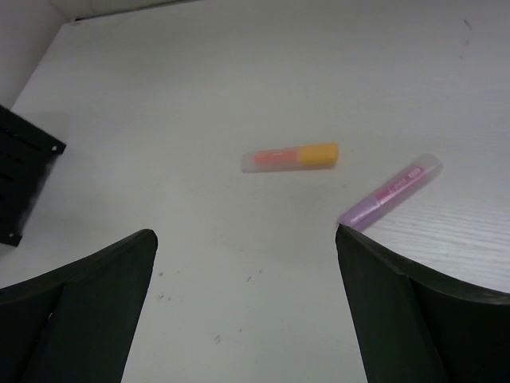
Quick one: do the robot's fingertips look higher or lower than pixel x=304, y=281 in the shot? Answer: Higher.
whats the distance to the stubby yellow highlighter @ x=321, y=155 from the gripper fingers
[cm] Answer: 22.4 cm.
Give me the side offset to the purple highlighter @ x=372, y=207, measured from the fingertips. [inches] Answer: 4.7 in to the right.
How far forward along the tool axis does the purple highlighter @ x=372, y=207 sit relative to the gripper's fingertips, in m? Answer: 0.107 m.
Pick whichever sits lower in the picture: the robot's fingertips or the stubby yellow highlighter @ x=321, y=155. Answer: The robot's fingertips.
